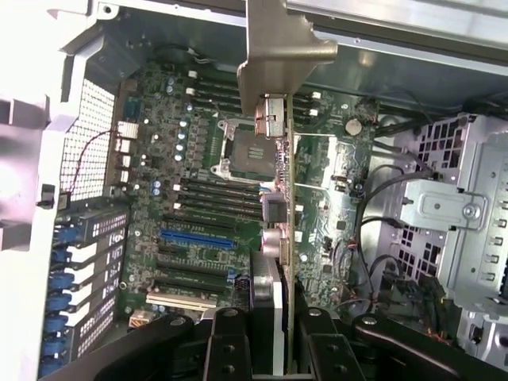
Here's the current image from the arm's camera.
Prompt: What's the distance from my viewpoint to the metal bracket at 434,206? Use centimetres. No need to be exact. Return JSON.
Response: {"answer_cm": 31}

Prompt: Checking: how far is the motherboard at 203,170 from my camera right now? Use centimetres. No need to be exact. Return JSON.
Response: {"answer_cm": 38}

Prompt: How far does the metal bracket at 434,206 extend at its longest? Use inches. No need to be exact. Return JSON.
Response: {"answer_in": 3}

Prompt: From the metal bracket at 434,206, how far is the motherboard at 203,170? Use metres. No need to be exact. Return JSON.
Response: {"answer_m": 0.26}

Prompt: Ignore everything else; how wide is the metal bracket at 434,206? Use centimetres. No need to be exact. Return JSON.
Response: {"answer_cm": 5}

